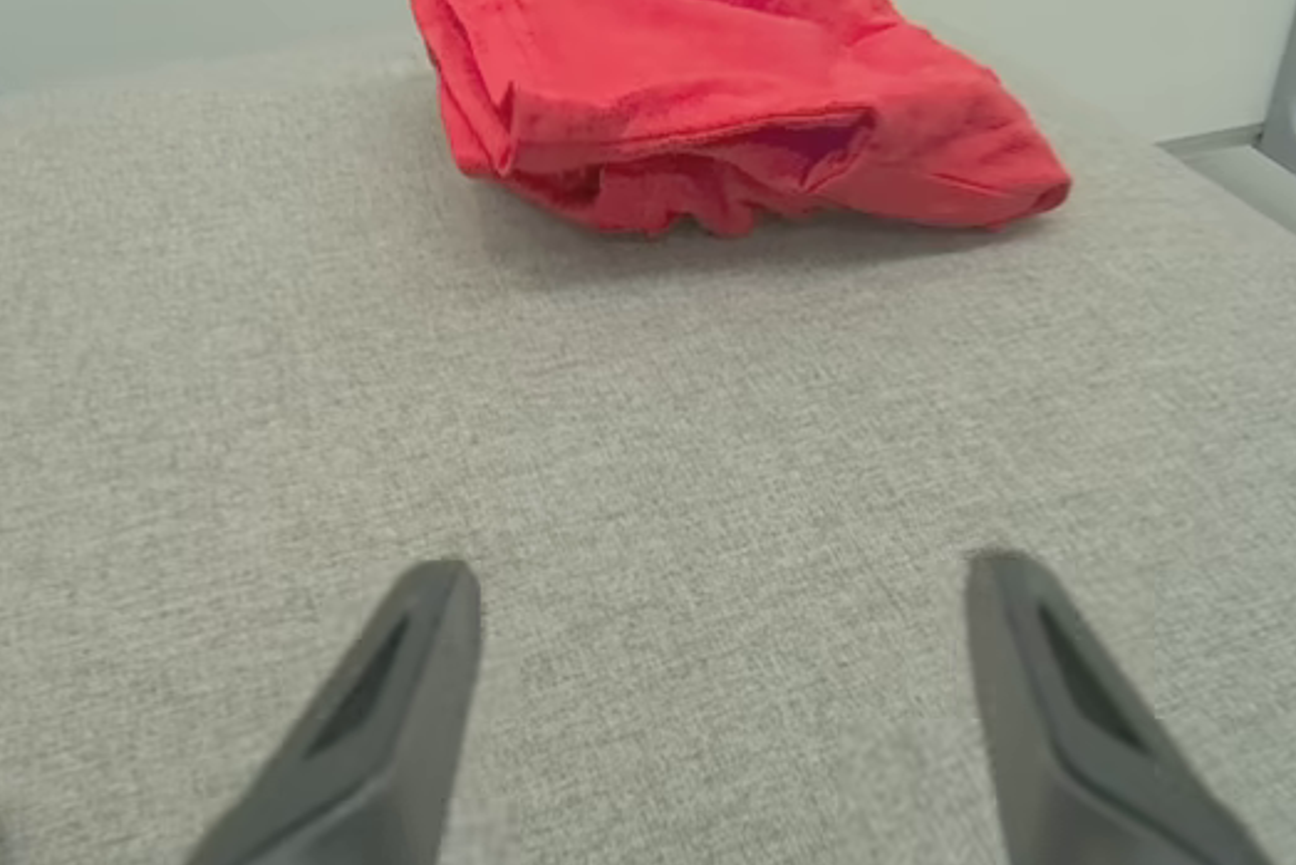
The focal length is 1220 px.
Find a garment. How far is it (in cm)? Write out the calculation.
Position in the image: (685, 70)
Edge pixels: (430, 53), (1037, 130)
Apparent size = sqrt((1037 - 430)^2 + (130 - 53)^2) = 612 px
Real size: about 15.5 cm
Distance from the camera = focal length * real size / apparent size = 1220 * 15.5 / 612 = 30.9 cm
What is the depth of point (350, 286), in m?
0.29
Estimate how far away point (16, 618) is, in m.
0.22
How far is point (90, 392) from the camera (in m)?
0.27
